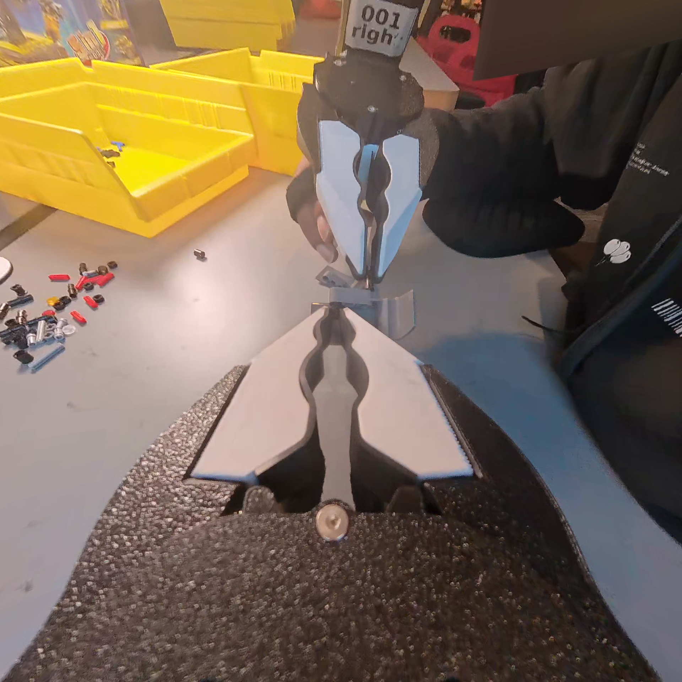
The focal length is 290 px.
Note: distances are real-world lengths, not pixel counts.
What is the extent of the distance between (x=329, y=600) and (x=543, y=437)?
7.92 inches

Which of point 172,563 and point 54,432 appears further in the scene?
point 54,432

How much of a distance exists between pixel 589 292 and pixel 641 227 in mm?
52

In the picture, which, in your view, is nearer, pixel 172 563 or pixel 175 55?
pixel 172 563

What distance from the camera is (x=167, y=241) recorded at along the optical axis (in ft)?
1.031

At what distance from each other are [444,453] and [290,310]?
20.6 centimetres

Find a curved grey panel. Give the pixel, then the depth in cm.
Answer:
(396, 313), 14.8 cm

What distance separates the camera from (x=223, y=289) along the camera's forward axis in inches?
10.63

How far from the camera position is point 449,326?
250 millimetres

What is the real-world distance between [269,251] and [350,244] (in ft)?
0.589

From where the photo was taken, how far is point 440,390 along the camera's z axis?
8.7 cm

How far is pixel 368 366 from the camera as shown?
0.315ft

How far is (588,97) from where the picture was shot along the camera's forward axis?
0.273 m

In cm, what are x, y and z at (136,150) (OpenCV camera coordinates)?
(-33.0, -30.8, 46.3)

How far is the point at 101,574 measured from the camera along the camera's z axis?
49mm

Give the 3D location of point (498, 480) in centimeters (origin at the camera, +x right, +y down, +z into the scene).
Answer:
(3.5, 3.1, 6.3)

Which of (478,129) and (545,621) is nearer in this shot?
(545,621)

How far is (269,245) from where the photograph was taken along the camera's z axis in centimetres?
31.7
